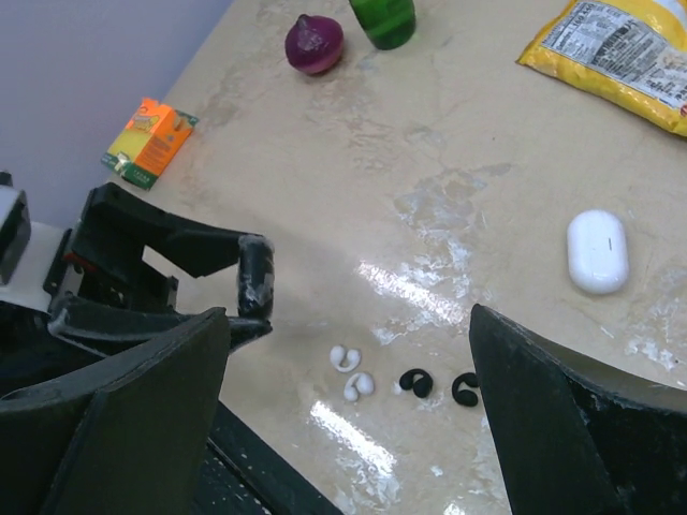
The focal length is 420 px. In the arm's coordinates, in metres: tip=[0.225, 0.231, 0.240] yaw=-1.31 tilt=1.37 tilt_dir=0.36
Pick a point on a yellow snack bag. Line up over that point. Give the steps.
Yellow snack bag: pixel (614, 48)
Going straight down, the gripper lands at: (466, 402)
Offset right in the picture ≈ 0.167 m
Offset up in the picture ≈ 0.275 m
Picture right, in the arm's axes = (cos(yaw), sin(yaw)) = (cos(-1.31), sin(-1.31)) = (0.258, -0.966)
Picture up, in the arm's axes = (-sin(yaw), cos(yaw)) = (0.966, 0.258)
Move = offset right · picture right + offset up · picture up = 0.167 · (0.258, -0.966) + 0.275 · (0.966, 0.258) = (0.309, -0.090) m
New position = tip + move = (0.225, 0.231) + (0.309, -0.090) = (0.534, 0.141) m
Distance to move = √(0.309² + (-0.090)²) = 0.322 m
Lined up before moving (within 0.02 m)? 0.322 ≥ 0.02, so no
